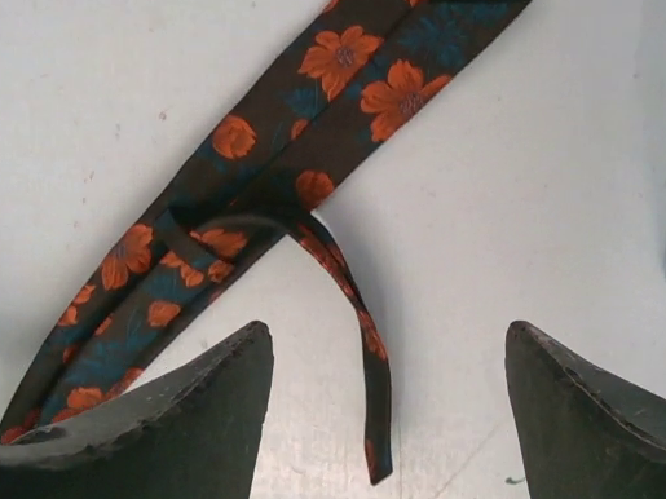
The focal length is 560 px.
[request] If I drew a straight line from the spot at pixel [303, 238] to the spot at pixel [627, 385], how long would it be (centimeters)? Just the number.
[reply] 21.7
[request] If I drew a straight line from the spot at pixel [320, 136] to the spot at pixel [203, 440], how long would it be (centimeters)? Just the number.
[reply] 22.8
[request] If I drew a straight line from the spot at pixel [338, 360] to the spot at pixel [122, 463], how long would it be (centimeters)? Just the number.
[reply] 26.5
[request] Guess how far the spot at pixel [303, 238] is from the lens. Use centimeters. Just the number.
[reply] 29.6
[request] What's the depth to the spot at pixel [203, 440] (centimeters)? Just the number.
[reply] 9.8
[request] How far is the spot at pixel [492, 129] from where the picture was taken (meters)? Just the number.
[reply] 0.293
